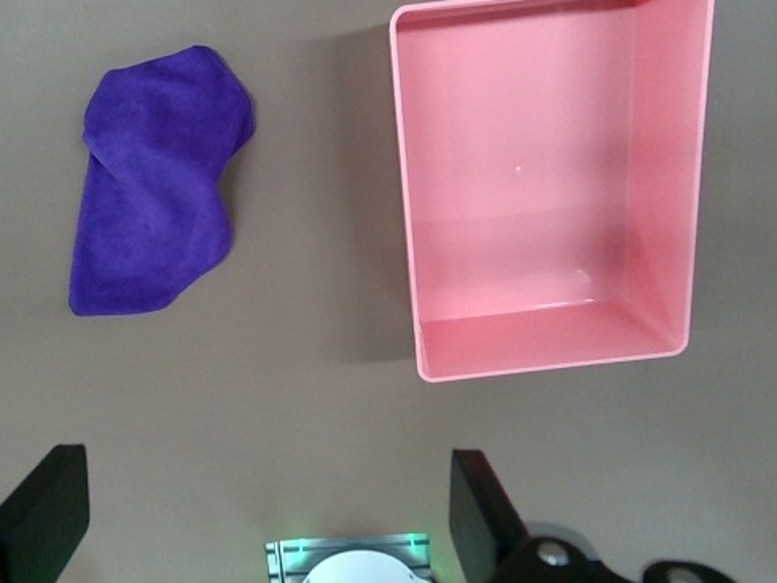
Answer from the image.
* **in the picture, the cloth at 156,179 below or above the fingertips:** above
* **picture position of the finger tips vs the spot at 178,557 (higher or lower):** higher
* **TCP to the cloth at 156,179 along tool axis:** 41.8 cm
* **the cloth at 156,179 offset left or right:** left: 13.2 cm
